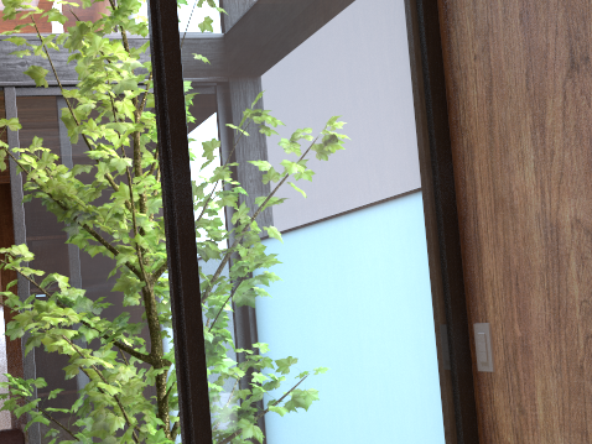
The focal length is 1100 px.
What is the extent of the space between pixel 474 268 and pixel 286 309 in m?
0.51

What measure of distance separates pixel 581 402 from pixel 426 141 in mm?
855

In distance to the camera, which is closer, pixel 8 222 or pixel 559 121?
pixel 559 121

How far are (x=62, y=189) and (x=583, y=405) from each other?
199 centimetres

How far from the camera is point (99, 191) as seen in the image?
3.71 meters

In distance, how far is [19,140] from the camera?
4675 millimetres

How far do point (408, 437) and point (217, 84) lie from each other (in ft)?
3.41

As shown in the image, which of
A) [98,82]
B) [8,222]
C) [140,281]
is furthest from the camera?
[8,222]

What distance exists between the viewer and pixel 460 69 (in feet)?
9.55

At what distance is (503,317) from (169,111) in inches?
38.6

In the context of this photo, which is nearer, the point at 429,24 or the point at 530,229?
the point at 530,229

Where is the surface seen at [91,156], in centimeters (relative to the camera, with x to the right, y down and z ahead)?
(-68, -22, 362)

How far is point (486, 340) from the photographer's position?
9.31 ft

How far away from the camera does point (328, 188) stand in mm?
2870

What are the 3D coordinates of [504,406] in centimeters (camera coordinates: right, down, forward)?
(52, 47, 278)

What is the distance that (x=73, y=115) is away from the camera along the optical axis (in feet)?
11.8

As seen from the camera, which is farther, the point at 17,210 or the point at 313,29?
the point at 17,210

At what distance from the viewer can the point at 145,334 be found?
4758mm

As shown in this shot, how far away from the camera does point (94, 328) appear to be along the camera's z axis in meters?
3.84

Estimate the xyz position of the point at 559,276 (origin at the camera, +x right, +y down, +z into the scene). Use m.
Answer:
(0.60, 0.12, 2.52)

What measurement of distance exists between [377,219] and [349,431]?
1.82ft

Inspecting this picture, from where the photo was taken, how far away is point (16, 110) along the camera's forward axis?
4684 mm

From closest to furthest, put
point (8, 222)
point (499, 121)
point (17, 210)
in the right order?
1. point (499, 121)
2. point (17, 210)
3. point (8, 222)
